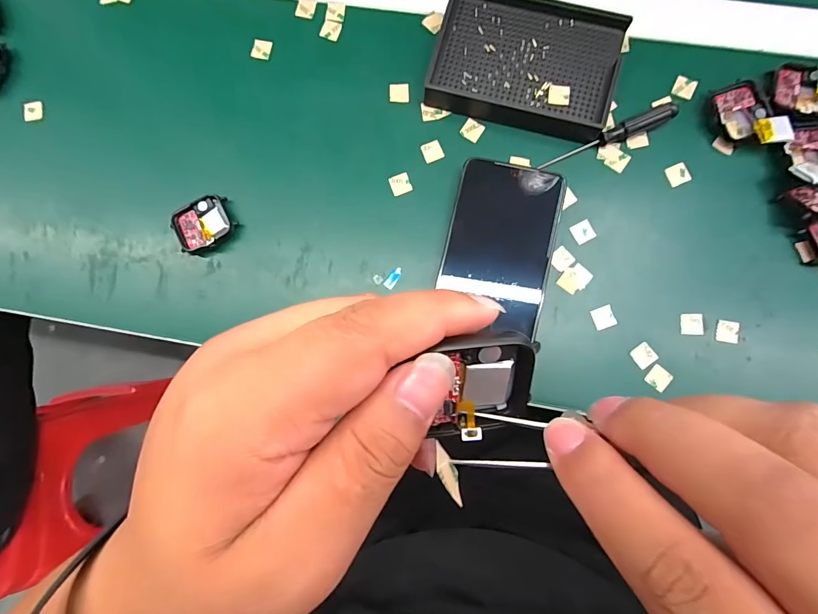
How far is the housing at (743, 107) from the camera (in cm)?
29.1
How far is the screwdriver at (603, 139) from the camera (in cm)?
29.3
